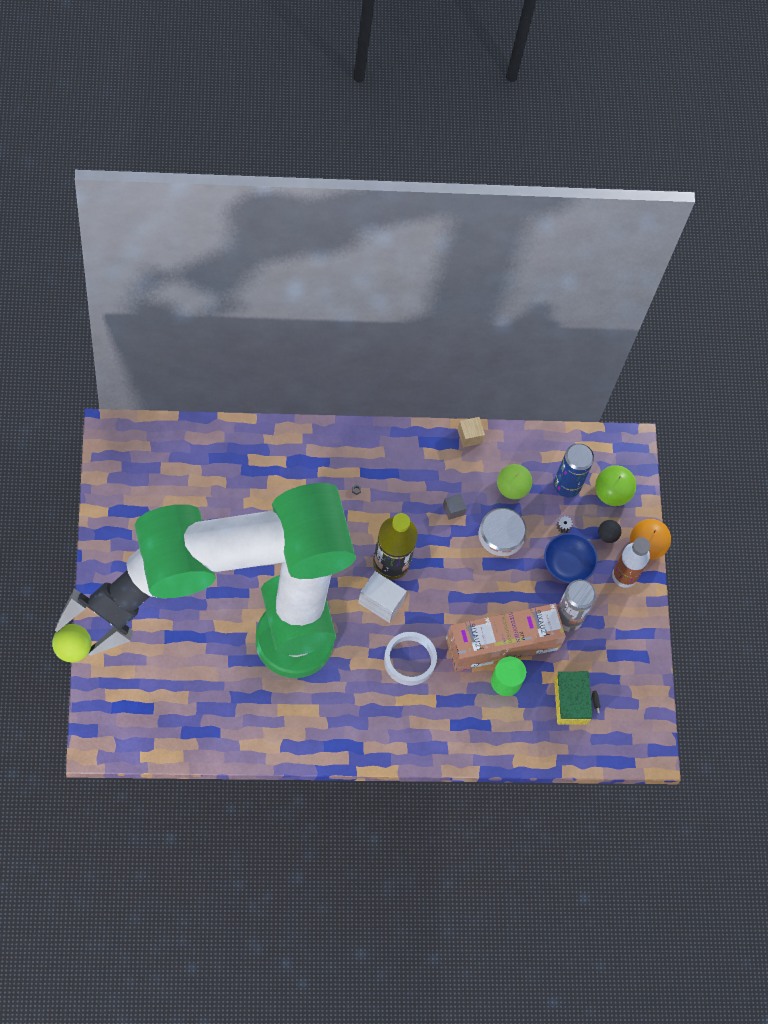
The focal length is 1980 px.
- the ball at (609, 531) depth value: 3.6 metres
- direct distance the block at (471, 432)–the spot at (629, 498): 0.3 metres
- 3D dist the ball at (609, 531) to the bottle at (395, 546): 0.4 metres
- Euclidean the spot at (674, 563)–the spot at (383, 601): 1.2 metres
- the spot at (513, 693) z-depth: 3.5 metres
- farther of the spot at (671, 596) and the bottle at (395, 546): The spot at (671, 596)
